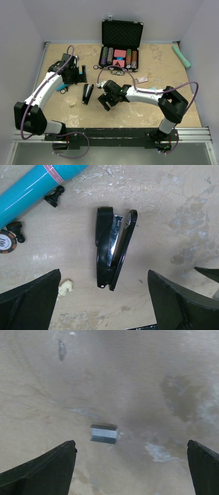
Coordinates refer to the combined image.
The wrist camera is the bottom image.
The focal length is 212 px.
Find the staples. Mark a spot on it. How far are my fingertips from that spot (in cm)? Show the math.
Where the fingertips would meet: pixel (129, 457), depth ≈ 14.8 cm
Staples: pixel (104, 434), depth ≈ 17.6 cm
Forward = object depth - fingertip depth = 17.6 - 14.8 = 2.8 cm
Right of the fingertips ≈ -2.2 cm
Down from the fingertips ≈ -1.4 cm
Straight-line distance = sqrt(forward^2 + right^2 + down^2) = sqrt(2.8^2 + (-2.2)^2 + (-1.4)^2) = 3.8 cm
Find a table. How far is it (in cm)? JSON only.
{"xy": [213, 357], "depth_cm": 14.5}
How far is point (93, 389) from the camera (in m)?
0.164
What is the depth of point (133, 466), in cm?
18.8
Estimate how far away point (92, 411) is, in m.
0.172
